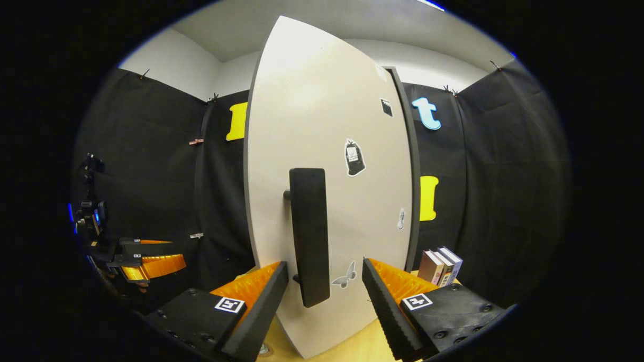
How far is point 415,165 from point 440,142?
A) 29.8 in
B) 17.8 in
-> A
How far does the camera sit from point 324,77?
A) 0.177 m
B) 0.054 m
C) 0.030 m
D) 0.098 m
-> A
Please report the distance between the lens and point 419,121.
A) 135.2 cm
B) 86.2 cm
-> B
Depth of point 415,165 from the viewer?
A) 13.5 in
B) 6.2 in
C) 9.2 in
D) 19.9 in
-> A
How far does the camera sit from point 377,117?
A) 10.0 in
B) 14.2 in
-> A
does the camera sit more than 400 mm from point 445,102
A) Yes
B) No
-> A
